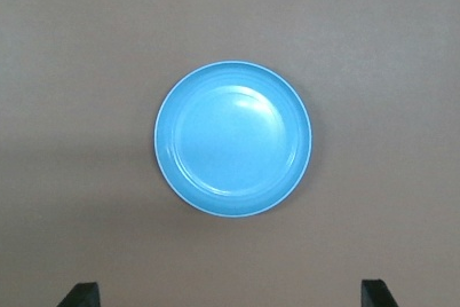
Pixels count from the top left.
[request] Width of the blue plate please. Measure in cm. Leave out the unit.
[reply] 20
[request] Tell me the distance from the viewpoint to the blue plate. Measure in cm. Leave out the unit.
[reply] 57
